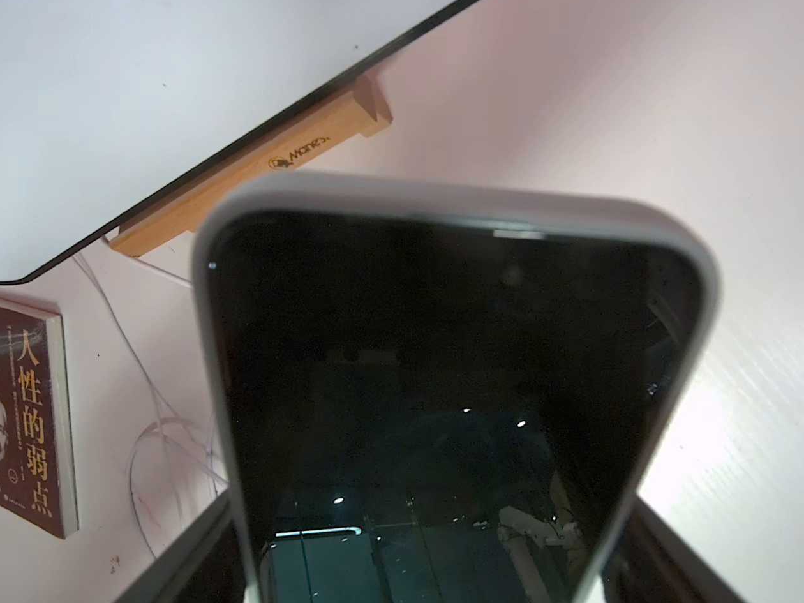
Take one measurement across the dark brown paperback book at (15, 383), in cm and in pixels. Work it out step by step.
Physical size ≈ 21.4 cm
Edges: (7, 301), (29, 521)
Apparent size = sqrt((29 - 7)^2 + (521 - 301)^2) = 221 px
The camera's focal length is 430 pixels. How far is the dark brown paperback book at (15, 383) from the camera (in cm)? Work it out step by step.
Depth = focal length * physical size / apparent size = 430 * 21.4 / 221 = 41.6 cm
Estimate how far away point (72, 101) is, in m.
0.19
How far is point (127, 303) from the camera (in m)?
0.36
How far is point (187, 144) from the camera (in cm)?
22.6
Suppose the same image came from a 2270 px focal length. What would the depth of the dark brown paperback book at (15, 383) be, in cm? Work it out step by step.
Depth = focal length * physical size / apparent size = 2270 * 21.4 / 221 = 219.8 cm
